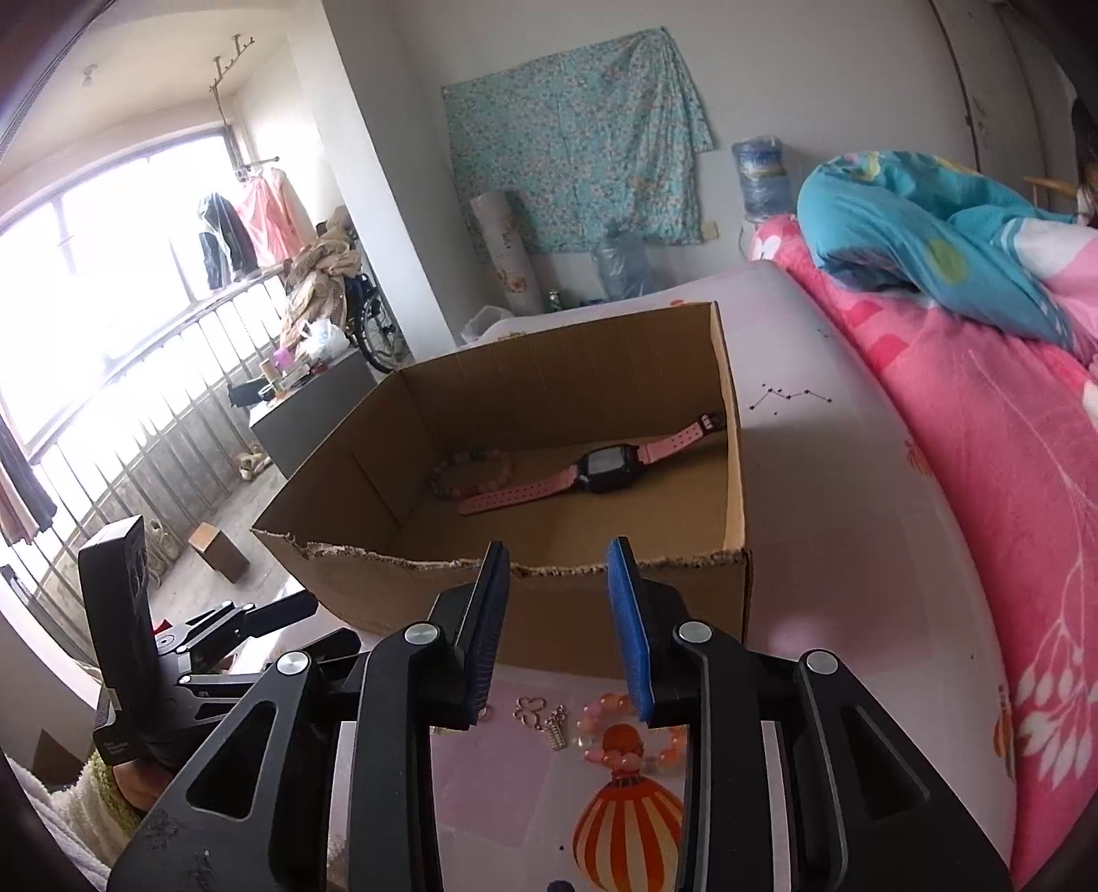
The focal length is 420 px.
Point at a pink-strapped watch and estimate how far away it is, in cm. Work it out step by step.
Position in the image: (604, 471)
Opposite edges: (466, 515), (701, 438)
Span in the image = sqrt((701 - 466)**2 + (515 - 438)**2) = 247 px
Real span ~ 20.2 cm
Depth = focal length * real span / span in the image = 420 * 20.2 / 247 = 34.3 cm
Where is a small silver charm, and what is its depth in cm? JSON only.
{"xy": [556, 729], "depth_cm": 18.7}
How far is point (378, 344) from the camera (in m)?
2.15
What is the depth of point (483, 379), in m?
0.37
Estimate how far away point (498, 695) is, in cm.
21.4
